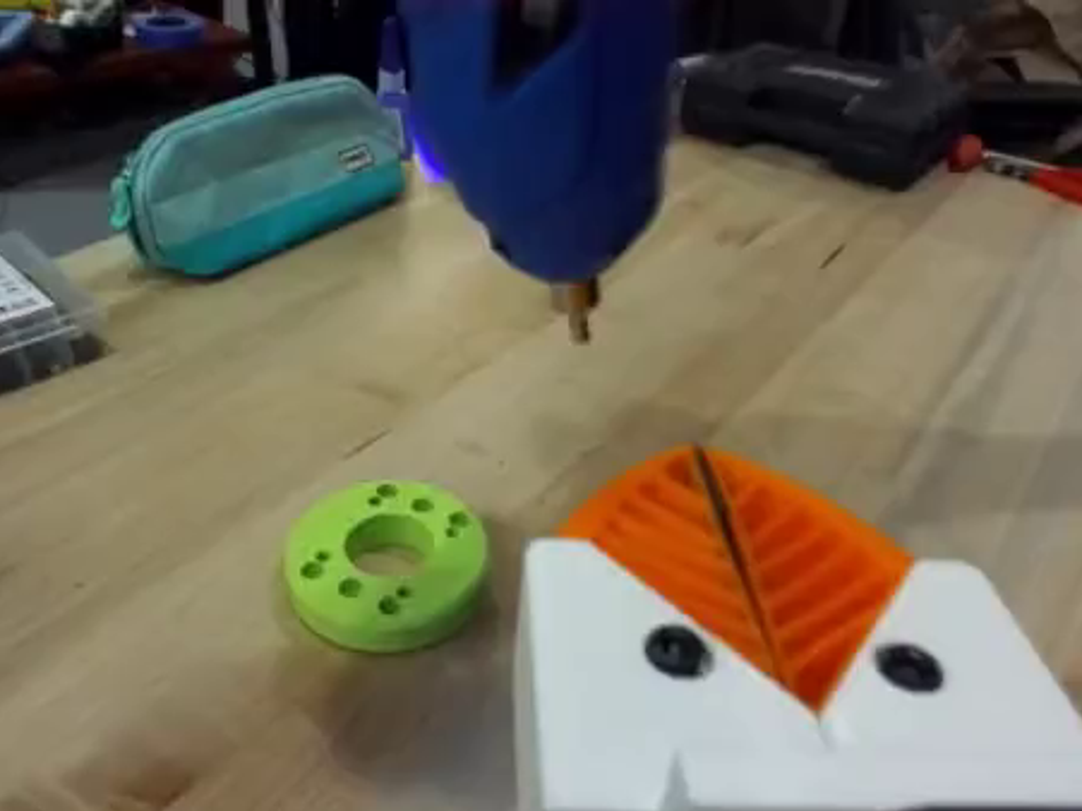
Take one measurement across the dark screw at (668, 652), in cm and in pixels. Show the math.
True size ≈ 1.0 cm
Endpoints: (646, 652), (708, 652)
Size in the image = 708 − 646 = 62 px
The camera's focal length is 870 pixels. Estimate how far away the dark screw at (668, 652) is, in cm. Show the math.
Depth = focal length × true size ÷ size in the image = 870 × 1.0 ÷ 62 = 14.0 cm
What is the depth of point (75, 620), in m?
0.37
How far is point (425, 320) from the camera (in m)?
0.57
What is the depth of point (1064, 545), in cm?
42.1
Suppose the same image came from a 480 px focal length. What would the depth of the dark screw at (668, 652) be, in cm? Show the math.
Depth = focal length × true size ÷ size in the image = 480 × 1.0 ÷ 62 = 7.7 cm
